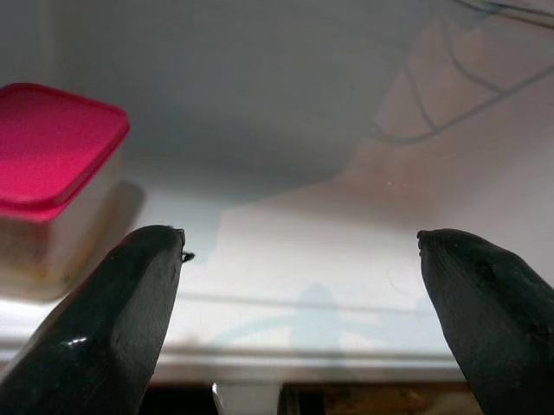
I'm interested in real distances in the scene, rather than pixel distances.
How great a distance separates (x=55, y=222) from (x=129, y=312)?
10.3 centimetres

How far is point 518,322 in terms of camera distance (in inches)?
2.46

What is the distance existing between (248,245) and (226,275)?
0.032 meters

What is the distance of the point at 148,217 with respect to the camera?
0.232 metres

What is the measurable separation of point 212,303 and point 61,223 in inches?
3.43

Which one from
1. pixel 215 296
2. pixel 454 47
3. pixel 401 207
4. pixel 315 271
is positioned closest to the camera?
pixel 215 296

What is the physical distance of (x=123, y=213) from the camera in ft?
0.747

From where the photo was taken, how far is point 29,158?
0.146 metres

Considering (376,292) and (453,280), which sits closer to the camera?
(453,280)

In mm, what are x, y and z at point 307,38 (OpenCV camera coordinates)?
(26, -134, 284)

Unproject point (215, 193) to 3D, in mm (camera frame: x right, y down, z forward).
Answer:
(-48, -8, 276)

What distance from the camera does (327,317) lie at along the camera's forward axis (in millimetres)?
213

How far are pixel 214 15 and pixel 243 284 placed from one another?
20.0 cm

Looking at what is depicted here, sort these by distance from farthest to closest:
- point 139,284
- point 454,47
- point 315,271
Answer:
point 454,47 > point 315,271 > point 139,284

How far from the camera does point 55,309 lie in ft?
0.207

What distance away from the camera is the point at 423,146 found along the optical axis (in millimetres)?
321

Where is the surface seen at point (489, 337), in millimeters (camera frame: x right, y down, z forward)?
(43, 27, 70)

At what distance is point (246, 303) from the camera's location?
204 millimetres

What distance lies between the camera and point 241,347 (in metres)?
0.183

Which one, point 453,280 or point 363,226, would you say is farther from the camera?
point 363,226

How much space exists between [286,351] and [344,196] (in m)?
0.173

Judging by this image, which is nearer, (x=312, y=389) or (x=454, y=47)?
(x=312, y=389)
